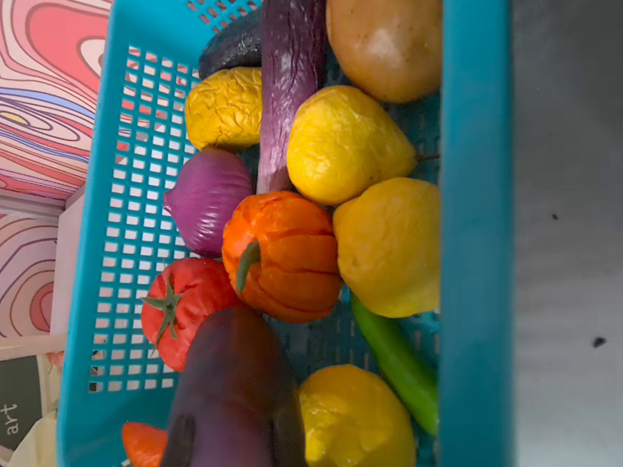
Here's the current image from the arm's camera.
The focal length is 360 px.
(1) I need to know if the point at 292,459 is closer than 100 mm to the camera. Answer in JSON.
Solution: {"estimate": true}
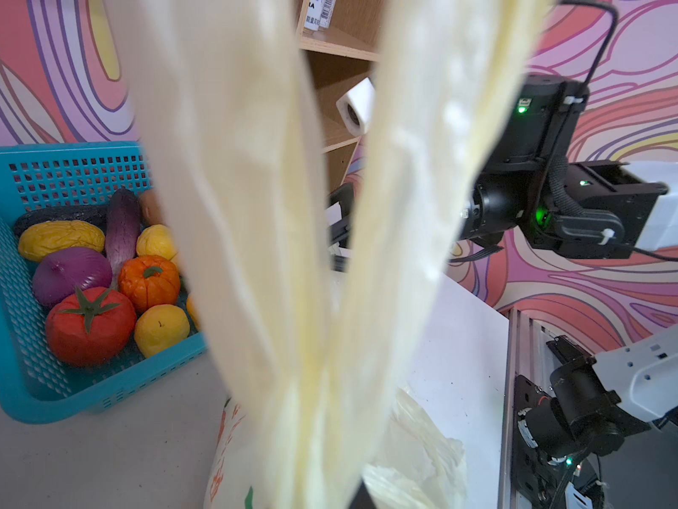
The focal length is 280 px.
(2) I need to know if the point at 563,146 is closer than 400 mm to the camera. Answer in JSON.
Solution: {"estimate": true}
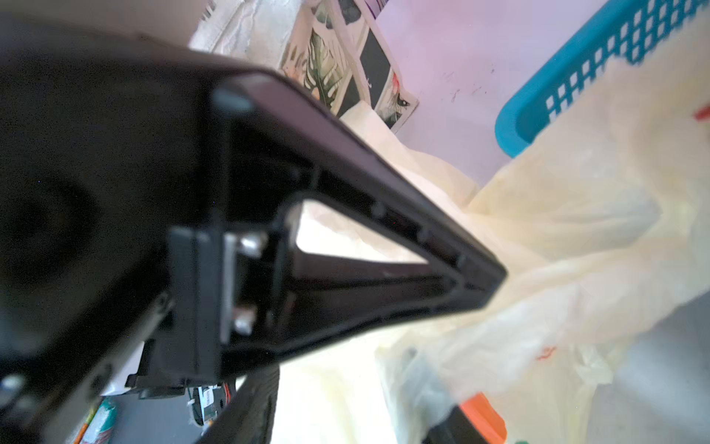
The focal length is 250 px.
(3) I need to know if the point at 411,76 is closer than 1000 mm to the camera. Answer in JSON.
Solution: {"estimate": true}
